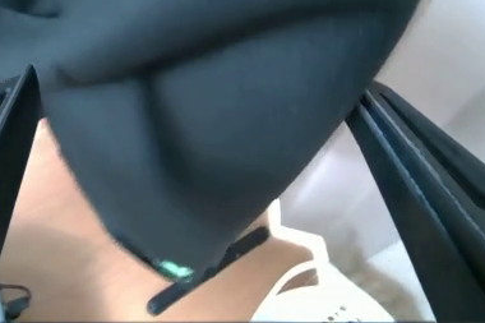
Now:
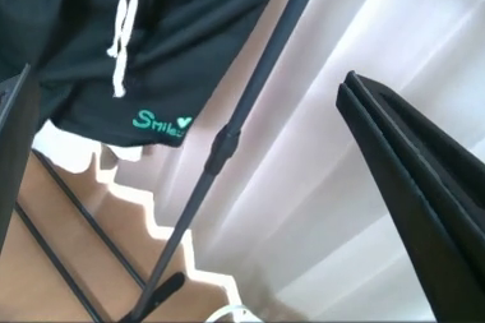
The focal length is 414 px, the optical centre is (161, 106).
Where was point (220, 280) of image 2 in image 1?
[307, 239]
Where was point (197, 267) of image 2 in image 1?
[282, 223]
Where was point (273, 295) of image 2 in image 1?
[366, 260]
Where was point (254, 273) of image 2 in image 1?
[347, 236]
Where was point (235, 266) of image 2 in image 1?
[325, 225]
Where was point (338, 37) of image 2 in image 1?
out of view
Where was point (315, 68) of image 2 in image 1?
out of view
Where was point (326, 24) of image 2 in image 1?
out of view
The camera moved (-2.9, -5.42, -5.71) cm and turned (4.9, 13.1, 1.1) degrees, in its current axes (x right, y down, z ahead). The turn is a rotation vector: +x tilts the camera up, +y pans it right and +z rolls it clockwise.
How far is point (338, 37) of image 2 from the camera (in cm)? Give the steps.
Same point in image 1: out of view, so can't triangulate
Estimated depth ~ 69.8 cm
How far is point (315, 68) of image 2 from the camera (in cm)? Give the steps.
Same point in image 1: out of view, so can't triangulate
Estimated depth ~ 75.6 cm
